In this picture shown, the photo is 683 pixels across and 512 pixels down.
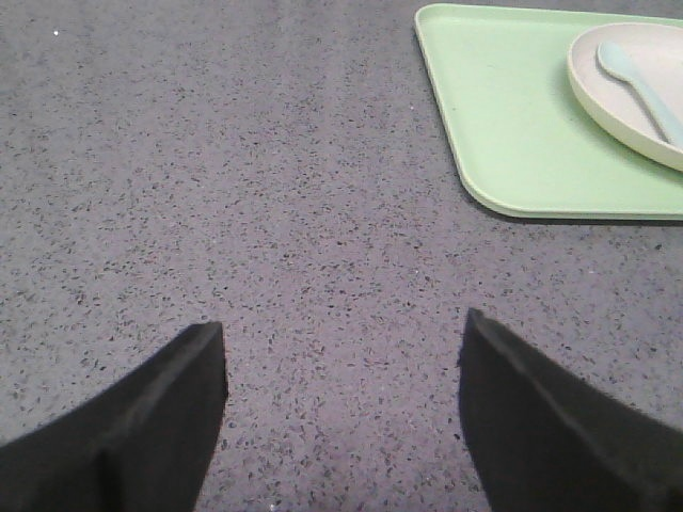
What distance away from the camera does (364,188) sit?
33.0 centimetres

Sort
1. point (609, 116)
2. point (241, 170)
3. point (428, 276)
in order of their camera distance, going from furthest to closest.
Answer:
point (609, 116) → point (241, 170) → point (428, 276)

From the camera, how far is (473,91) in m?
0.414

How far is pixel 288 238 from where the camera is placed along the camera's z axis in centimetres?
29.5

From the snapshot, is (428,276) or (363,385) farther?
(428,276)

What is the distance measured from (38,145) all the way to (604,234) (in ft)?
1.162

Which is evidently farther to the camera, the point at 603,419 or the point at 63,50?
the point at 63,50

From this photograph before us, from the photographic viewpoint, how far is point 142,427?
0.075 m

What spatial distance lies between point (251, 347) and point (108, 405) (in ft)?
0.570

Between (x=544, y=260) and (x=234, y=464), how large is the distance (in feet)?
0.655

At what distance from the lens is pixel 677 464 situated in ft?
0.211

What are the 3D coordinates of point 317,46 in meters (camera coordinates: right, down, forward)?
(-0.021, -0.157, 0.443)

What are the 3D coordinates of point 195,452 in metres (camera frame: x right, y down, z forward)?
(-0.027, 0.040, 0.096)

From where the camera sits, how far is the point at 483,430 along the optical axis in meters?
0.101

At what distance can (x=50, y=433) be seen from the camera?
2.77 inches

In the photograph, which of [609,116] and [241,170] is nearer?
[241,170]

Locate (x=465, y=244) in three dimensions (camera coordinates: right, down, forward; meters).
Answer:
(0.072, 0.007, 0.305)

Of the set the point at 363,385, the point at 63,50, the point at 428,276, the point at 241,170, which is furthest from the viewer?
the point at 63,50

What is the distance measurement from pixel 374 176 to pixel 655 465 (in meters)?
0.282

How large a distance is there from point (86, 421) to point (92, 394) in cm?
17.6

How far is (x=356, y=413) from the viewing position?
0.232m

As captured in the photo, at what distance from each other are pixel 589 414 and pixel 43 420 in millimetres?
219

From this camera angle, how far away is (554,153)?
369mm
